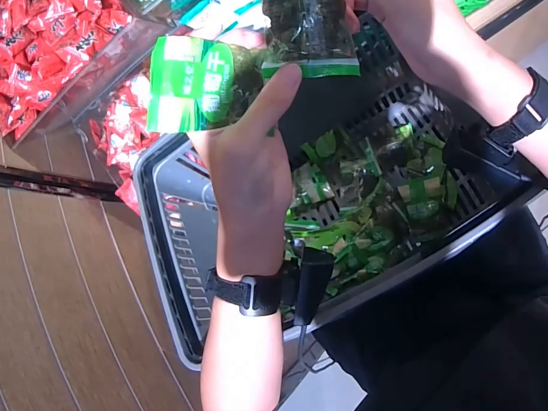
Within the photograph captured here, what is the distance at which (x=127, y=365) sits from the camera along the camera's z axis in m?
0.479

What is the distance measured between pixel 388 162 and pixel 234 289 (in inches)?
15.33

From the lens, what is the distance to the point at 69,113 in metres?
0.588

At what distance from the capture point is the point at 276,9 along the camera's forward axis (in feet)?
0.735

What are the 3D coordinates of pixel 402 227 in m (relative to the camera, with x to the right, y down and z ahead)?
(0.197, 0.036, 0.545)

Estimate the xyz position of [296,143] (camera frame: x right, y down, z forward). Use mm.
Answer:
(38, -104, 618)

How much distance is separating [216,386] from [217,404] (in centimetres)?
2.5

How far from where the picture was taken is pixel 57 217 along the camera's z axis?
50.8cm

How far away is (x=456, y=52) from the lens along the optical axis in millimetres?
209

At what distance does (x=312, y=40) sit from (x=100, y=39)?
1.053 feet

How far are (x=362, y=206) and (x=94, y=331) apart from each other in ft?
1.478

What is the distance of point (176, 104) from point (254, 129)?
2.36 inches

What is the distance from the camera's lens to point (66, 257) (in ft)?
1.592

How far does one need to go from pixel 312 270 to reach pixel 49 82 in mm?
421

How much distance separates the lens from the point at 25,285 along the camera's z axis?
39.6cm

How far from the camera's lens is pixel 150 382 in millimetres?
493

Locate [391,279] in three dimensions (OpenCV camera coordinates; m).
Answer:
(0.109, 0.071, 0.328)

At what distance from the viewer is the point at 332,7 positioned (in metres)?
0.226
